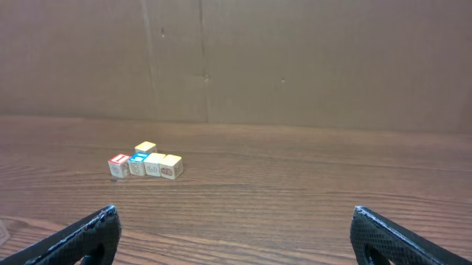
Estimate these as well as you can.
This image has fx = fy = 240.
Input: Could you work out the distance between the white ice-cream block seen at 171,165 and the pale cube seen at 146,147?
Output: 90 mm.
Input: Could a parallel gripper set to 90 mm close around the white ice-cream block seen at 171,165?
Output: Yes.
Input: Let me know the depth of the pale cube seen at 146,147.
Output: 472 mm.
